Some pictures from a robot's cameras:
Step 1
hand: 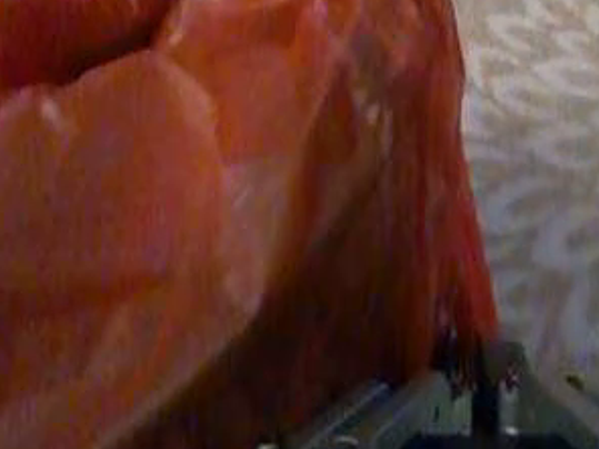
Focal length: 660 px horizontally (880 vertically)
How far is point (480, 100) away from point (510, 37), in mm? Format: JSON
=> {"result_mm": 65}
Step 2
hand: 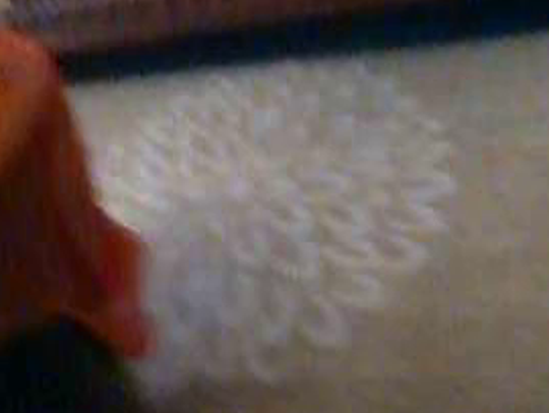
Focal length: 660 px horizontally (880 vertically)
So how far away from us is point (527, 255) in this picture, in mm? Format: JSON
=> {"result_mm": 566}
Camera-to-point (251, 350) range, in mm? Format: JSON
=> {"result_mm": 561}
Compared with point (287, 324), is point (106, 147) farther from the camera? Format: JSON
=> {"result": true}
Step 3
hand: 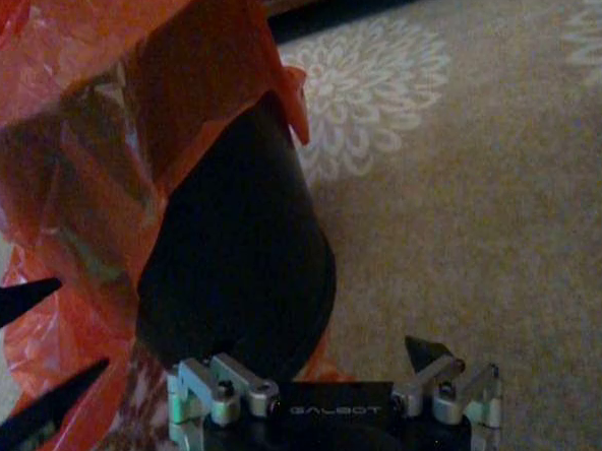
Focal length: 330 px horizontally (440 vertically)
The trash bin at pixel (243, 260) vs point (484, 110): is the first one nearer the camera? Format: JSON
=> {"result": true}
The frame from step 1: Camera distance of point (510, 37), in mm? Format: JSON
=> {"result_mm": 539}
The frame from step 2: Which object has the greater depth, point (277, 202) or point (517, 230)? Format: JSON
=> {"result": "point (277, 202)"}
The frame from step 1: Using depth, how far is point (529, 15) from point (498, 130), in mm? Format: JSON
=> {"result_mm": 114}
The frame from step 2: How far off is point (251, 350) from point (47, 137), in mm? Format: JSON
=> {"result_mm": 297}
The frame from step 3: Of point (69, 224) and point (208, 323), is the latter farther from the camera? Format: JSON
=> {"result": true}
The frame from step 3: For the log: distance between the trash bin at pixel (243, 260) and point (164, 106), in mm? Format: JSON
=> {"result_mm": 113}
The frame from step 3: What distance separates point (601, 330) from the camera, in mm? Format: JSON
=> {"result_mm": 265}
